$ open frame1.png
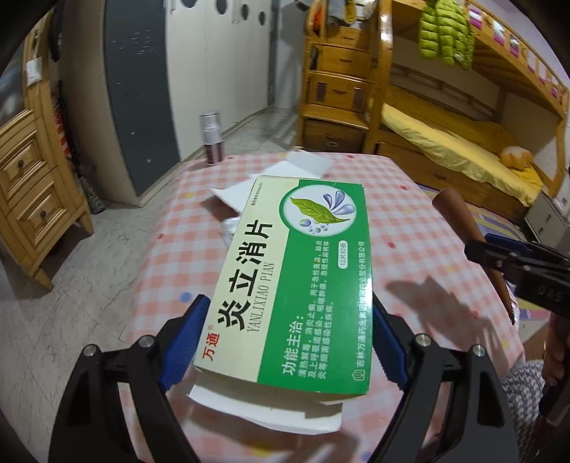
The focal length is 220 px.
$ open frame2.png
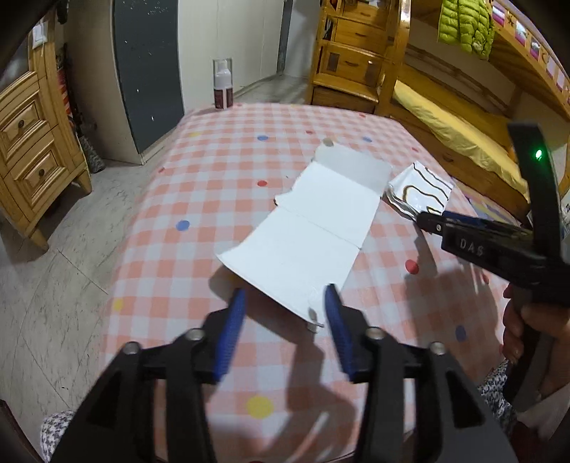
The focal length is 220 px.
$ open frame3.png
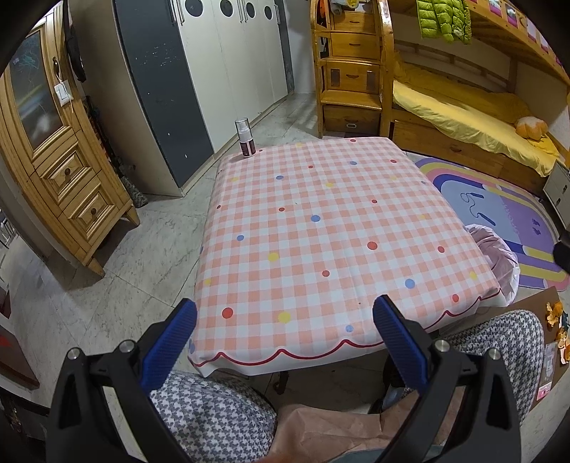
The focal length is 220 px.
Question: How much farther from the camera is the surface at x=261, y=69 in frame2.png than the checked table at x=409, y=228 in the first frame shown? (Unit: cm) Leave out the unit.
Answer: 131.1

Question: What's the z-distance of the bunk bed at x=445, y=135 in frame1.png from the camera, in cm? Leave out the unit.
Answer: 105.1

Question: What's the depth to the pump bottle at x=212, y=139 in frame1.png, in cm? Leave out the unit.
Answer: 32.8

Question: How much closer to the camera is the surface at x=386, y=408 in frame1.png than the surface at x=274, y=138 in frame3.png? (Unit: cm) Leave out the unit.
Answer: 137.9

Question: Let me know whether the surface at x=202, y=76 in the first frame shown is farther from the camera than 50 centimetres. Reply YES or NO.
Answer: YES

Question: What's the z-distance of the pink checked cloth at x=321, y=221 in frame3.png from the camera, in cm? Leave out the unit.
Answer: 33.7

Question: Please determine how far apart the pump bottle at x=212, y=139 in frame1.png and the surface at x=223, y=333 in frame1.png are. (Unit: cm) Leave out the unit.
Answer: 33.4

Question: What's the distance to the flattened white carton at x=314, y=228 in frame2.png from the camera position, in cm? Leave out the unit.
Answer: 17.8

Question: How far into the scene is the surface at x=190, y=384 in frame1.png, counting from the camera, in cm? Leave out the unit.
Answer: 13.1

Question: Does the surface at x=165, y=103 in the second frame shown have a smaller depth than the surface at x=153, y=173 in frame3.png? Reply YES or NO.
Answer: YES

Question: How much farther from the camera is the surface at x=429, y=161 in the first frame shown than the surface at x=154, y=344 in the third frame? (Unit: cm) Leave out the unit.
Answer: 101.7

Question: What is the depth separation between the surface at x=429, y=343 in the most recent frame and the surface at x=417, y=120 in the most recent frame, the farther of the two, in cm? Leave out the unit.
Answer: 96.5

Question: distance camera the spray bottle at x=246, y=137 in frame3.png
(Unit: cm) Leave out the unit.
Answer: 46.4

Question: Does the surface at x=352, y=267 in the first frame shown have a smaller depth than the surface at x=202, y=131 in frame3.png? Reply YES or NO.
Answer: YES

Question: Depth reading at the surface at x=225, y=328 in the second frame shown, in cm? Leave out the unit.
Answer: 8.0

